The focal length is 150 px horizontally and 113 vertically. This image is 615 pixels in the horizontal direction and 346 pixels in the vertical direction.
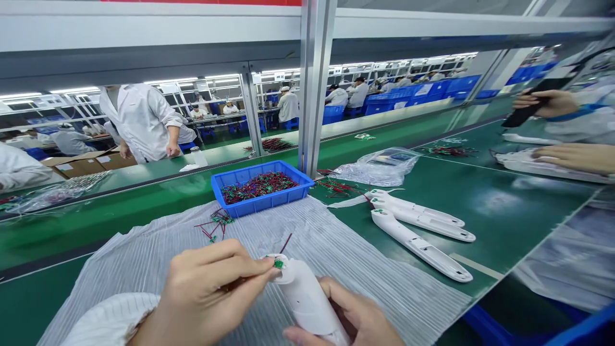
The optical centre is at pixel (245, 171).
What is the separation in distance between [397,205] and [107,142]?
15.524 ft

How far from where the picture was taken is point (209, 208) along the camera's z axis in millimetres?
418

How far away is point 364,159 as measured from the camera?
45.3 cm

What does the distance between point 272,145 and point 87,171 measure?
6.831ft

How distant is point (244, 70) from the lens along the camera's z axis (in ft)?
1.693

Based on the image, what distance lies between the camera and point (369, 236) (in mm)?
288

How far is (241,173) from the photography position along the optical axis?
490 millimetres

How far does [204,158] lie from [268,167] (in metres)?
0.367

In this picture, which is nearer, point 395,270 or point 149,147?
point 395,270

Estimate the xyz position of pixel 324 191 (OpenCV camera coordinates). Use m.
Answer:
(0.224, 0.076, 0.429)

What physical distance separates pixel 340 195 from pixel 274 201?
0.606 feet

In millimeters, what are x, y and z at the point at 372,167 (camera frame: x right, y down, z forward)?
(361, -14, 433)

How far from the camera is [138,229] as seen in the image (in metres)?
0.362

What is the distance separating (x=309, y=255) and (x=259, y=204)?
15.8 centimetres

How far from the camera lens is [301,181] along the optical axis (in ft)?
1.373

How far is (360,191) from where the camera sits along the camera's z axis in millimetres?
410

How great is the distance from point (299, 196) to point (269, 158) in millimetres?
416

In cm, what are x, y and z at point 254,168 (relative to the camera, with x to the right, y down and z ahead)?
(2.8, -1.1, 49.4)

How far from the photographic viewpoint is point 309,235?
30.4cm
